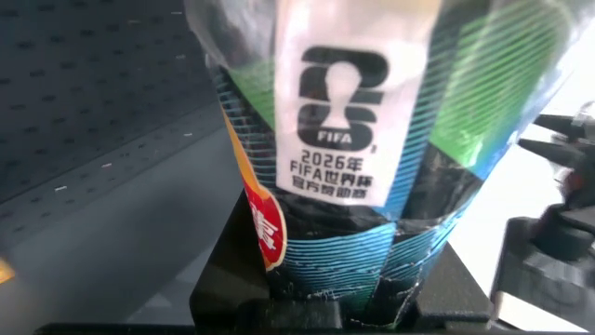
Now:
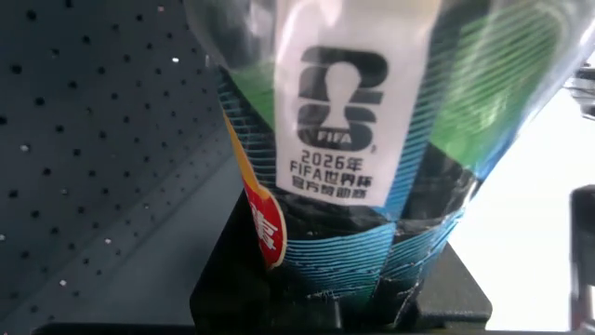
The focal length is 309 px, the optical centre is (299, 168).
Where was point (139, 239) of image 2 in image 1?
[130, 173]
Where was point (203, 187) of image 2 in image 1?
[192, 147]
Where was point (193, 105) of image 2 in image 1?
[199, 73]
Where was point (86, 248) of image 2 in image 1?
[88, 164]
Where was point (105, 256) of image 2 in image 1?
[100, 177]
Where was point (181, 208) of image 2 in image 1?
[170, 159]
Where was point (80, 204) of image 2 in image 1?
[93, 124]
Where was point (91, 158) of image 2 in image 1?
[110, 89]
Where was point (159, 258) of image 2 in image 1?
[143, 191]
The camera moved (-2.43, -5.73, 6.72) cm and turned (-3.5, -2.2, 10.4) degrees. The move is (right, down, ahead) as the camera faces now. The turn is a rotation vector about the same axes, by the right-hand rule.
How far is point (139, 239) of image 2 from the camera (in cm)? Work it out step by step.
Same point in image 1: (130, 173)
Lens distortion: small
With the camera's turn undone = (130, 173) rotated by (3.5, 2.2, -10.4) degrees = (147, 183)
Disparity in y = 183 - 239 = -56 px
Pixels from centre = 183 - 168 = 15 px
Depth = (focal length * move down - pixels from centre * move ahead) / disparity = (309 * (-5.73) - 15 * 6.72) / (-56) = (-1770.57 - 100.8) / (-56) = -1871.37 / (-56) = 33.4 cm
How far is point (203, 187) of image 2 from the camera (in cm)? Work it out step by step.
Same point in image 1: (192, 147)
Lens distortion: small
With the camera's turn undone = (192, 147) rotated by (3.5, 2.2, -10.4) degrees = (201, 147)
Disparity in y = 147 - 187 = -40 px
Pixels from centre = 147 - 168 = -21 px
Depth = (focal length * move down - pixels from centre * move ahead) / disparity = (309 * (-5.73) - (-21) * 6.72) / (-40) = (-1770.57 - (-141.12)) / (-40) = -1629.45 / (-40) = 40.7 cm
